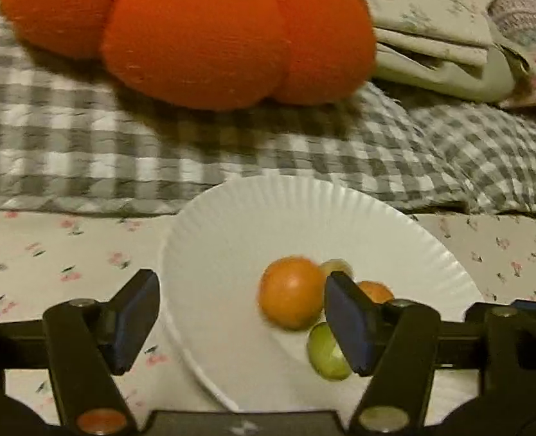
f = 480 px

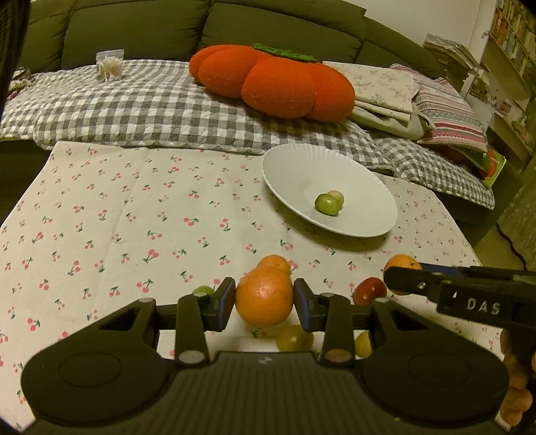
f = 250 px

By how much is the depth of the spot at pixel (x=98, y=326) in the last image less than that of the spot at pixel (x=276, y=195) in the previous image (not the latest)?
10.7 in
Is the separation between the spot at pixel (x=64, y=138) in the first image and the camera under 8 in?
no
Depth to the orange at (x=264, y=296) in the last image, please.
5.5 in
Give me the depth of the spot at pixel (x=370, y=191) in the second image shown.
15.1 in
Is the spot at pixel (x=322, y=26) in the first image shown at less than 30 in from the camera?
yes
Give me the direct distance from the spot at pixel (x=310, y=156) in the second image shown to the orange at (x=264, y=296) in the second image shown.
12.8 in
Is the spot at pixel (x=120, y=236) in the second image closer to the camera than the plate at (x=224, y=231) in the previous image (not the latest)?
yes
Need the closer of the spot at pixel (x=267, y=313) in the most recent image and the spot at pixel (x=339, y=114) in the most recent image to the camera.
the spot at pixel (x=267, y=313) in the most recent image
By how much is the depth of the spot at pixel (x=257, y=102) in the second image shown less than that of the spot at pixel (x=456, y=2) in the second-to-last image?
7.0 in
